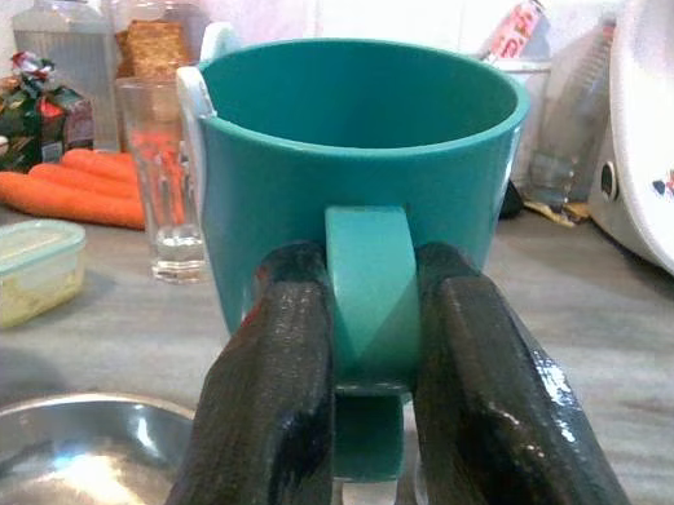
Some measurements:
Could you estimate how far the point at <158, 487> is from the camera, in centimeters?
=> Depth: 19.5 cm.
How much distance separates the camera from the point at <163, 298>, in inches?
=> Maybe 14.7 in.
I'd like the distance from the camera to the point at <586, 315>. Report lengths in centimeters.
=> Close to 38.0 cm.
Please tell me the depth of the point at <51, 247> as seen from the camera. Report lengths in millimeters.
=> Approximately 343 mm.
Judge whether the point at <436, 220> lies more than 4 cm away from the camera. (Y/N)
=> Y
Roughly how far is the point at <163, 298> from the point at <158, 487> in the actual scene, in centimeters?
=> Around 19.6 cm.
